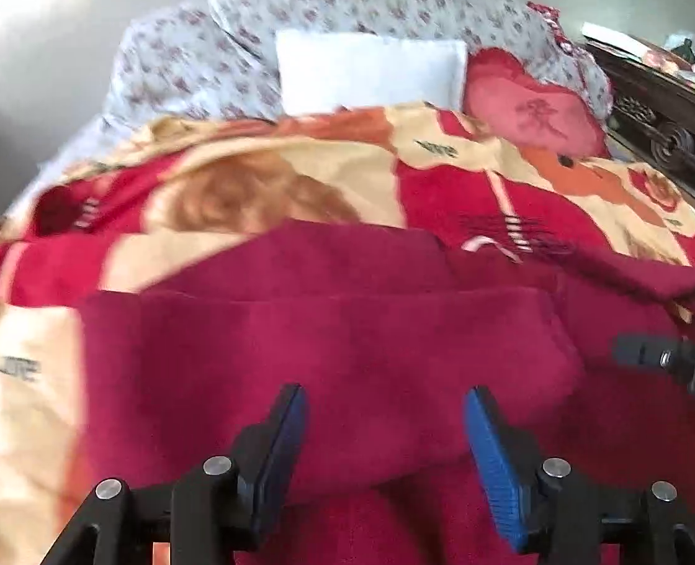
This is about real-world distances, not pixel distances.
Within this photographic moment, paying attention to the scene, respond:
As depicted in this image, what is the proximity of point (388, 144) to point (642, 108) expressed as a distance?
1103 millimetres

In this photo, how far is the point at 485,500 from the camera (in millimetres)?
169

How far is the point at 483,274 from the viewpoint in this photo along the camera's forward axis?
10.30 inches

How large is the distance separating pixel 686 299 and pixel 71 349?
51.1cm

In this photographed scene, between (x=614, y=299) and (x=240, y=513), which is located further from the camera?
(x=614, y=299)

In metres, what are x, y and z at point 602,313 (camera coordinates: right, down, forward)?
(0.189, 0.021, 0.239)

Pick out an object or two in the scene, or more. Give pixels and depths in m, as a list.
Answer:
- dark red garment (326,345): 0.195 m
- carved dark headboard (694,140): 0.728 m

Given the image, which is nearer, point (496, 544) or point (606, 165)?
point (496, 544)

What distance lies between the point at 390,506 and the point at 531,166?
1.768ft

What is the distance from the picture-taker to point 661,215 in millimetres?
525

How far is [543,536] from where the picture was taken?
56 millimetres

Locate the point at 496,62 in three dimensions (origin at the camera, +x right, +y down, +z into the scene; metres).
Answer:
(0.352, -0.552, 0.782)

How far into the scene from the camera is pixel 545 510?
61 mm

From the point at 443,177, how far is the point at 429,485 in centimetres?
35.9

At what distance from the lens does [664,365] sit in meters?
0.132

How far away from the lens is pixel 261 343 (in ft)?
0.641

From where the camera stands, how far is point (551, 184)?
19.55 inches

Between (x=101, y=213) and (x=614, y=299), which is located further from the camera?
(x=101, y=213)
